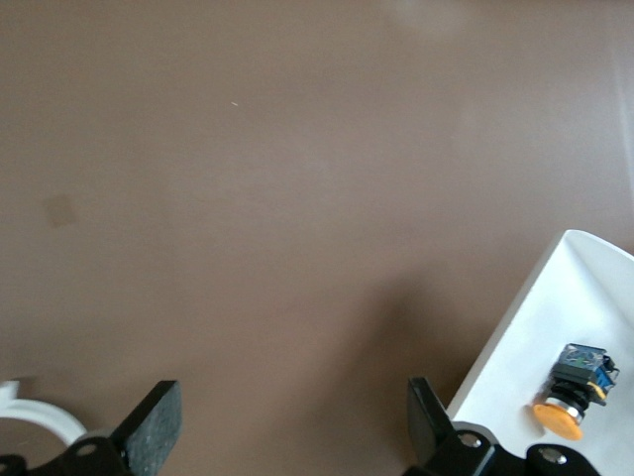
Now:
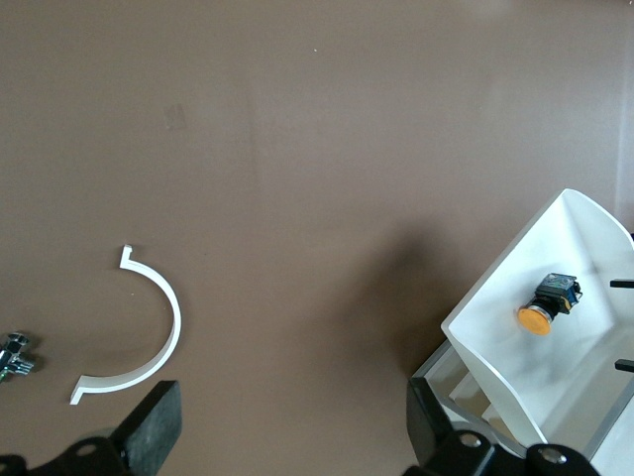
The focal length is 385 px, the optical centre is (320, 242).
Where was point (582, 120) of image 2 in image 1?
[577, 130]
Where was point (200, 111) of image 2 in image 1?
[93, 198]
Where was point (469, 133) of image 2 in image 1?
[442, 167]
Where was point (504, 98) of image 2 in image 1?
[479, 121]
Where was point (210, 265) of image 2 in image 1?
[129, 384]
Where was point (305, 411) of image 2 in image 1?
out of view
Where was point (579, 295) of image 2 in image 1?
[614, 373]
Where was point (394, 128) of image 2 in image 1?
[348, 177]
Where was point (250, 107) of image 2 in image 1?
[158, 183]
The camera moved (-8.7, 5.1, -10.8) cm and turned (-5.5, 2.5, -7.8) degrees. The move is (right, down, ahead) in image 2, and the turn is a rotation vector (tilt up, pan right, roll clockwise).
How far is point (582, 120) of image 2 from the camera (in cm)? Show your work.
Match in image 1: (577, 130)
Lens distortion: small
With the camera's turn undone = (577, 130) rotated by (5.5, -2.5, 7.8) degrees = (575, 128)
Disparity in y = 128 - 120 = 8 px, too small to triangulate
Depth by eye ≈ 79.2 cm
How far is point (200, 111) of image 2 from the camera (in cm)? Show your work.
Match in image 1: (93, 198)
Lens distortion: small
With the camera's turn undone = (93, 198) rotated by (5.5, -2.5, 7.8) degrees = (76, 125)
Disparity in x = 76 - 200 = -124 px
Pixels from centre = 76 - 320 = -244 px
Depth = (focal length · move right - pixels from centre · move ahead) / disparity = (385 · (-8.7) - (-244) · (-10.8)) / (-124) = (-3349.5 - 2635.2) / (-124) = -5984.7 / (-124) = 48.3 cm
